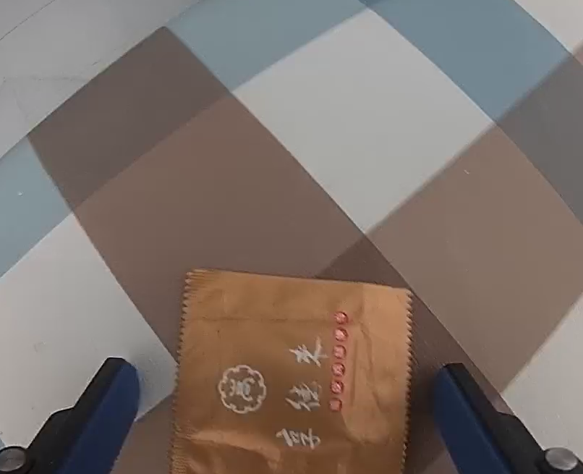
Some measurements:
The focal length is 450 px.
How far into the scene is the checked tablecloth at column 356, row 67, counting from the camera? ~14.4 cm.
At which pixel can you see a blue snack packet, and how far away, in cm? This image doesn't seem to have a blue snack packet in it.
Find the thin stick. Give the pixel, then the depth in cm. I can't see the thin stick here.
